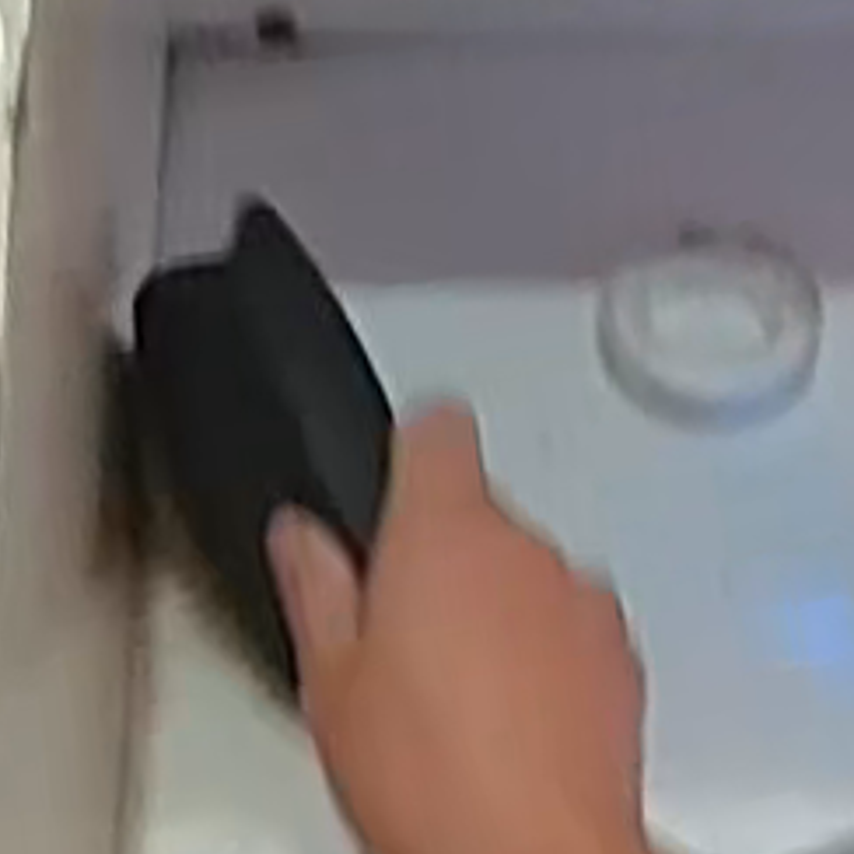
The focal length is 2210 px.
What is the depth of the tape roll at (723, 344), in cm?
62.5
